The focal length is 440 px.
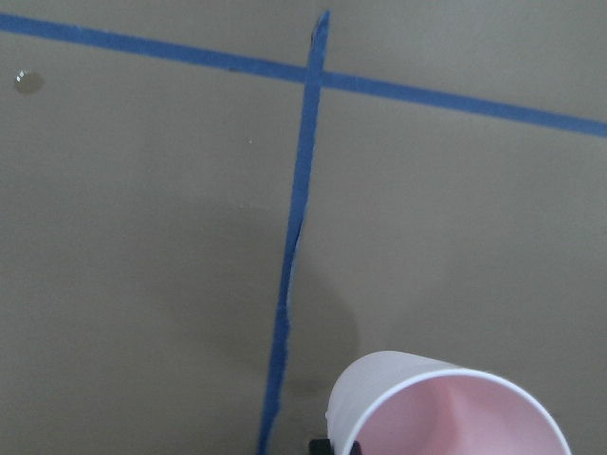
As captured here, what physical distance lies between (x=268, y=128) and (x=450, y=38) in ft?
0.424

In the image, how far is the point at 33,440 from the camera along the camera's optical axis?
0.232 meters

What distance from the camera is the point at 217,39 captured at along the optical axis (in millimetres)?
256

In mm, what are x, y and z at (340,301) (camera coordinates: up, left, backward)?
(-42, -22, -258)

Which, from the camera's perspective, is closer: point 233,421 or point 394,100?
point 233,421

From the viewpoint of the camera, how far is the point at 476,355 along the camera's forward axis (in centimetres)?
26.9

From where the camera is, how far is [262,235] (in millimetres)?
254

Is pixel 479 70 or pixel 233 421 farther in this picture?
pixel 479 70

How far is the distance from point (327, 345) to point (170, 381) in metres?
0.090

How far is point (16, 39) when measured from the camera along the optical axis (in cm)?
24.1

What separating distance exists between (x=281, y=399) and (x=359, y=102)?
180 millimetres

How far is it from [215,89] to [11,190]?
0.405ft

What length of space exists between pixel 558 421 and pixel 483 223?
13.3 centimetres

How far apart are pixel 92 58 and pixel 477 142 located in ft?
0.761

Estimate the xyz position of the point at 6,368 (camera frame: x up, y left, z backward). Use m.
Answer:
(-0.073, 0.157, -0.232)

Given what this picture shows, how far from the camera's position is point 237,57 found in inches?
10.12

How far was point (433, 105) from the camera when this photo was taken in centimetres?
27.2

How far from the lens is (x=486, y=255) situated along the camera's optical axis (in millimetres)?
272

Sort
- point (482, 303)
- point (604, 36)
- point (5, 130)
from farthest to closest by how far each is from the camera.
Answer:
point (604, 36) → point (482, 303) → point (5, 130)

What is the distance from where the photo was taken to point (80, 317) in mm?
238

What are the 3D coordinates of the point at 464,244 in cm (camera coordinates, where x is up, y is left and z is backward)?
(-0.9, -9.8, -27.1)

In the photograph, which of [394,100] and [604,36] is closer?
[394,100]

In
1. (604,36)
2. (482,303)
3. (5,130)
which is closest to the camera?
(5,130)
